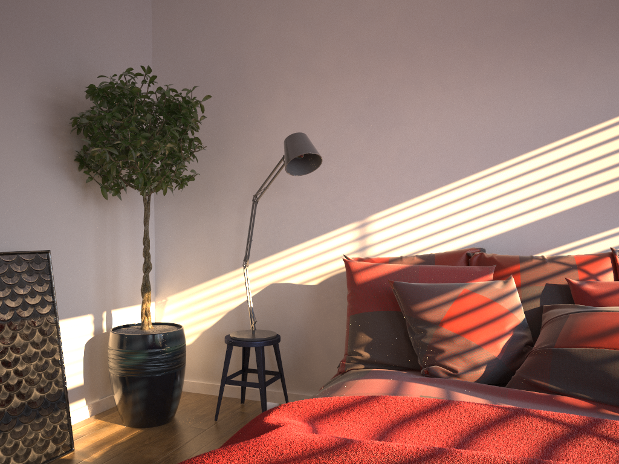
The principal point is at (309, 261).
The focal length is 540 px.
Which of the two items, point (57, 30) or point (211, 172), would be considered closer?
point (57, 30)

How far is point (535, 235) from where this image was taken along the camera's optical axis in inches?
113

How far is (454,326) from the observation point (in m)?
2.22

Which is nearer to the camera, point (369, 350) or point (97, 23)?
point (369, 350)

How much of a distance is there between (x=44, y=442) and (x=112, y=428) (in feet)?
1.59

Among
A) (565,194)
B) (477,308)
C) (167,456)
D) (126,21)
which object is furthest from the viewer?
(126,21)

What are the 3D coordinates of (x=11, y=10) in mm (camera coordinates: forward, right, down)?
(2656, -1477, -1246)

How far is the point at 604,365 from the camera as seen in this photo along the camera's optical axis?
6.01ft

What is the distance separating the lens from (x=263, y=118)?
341 centimetres

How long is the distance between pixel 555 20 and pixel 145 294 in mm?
2674

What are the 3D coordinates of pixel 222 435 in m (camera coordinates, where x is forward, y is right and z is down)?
(2.91, -0.47, 0.95)

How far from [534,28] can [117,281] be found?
2.83 meters

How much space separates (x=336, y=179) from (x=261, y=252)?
26.8 inches

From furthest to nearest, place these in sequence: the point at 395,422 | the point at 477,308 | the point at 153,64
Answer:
the point at 153,64 > the point at 477,308 > the point at 395,422

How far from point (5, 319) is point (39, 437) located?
59cm

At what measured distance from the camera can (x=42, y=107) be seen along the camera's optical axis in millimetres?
2837

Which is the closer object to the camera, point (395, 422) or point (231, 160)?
point (395, 422)

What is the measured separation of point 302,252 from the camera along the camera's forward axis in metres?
3.36

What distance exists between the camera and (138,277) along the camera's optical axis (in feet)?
11.8

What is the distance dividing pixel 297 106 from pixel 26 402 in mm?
2206

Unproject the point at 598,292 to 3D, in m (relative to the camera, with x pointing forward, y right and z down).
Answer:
(2.32, 1.25, 0.13)

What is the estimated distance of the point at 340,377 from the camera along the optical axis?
7.79 ft

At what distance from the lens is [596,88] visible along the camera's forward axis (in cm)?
274
